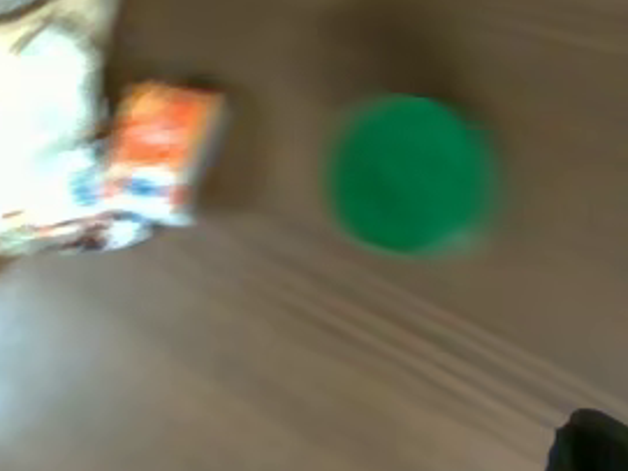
Is it the spot at (35, 66) or the spot at (501, 323) that's closer to the camera? The spot at (501, 323) is closer to the camera.
Which is farther away in this picture, the spot at (378, 3) or the spot at (374, 138)? It's the spot at (378, 3).
If you measured straight from the spot at (374, 138) to the spot at (501, 323) with a ruler, what would you get in mm? About 124 millimetres apart.
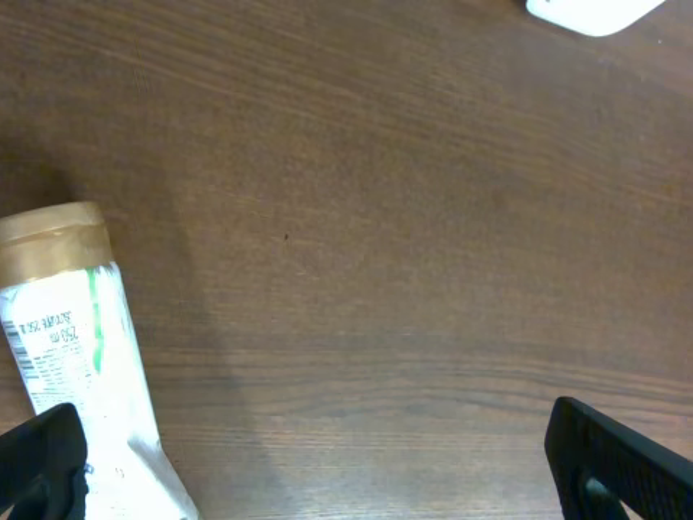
Which is farther away in this picture, the spot at (376, 425) or the spot at (692, 435)? It's the spot at (692, 435).
If you measured straight from the spot at (529, 191) to the spot at (692, 435) with a ruler, what would you get in mm? About 263 millimetres apart.
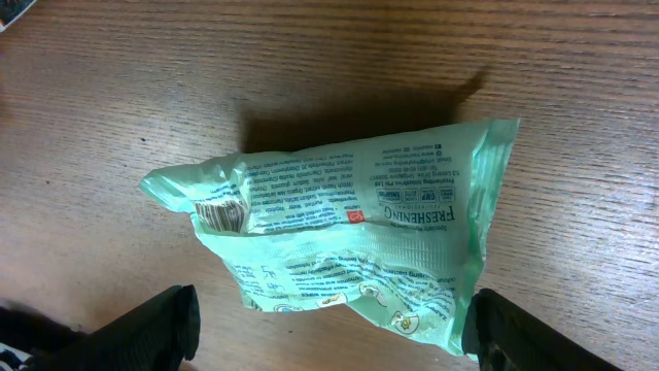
Which is farther away in this picture, the spot at (199, 211) or the spot at (169, 213)? It's the spot at (169, 213).
If you measured straight from the spot at (155, 350) to the spot at (199, 211) with a ruler, what would you get in mm? About 61 millimetres apart.
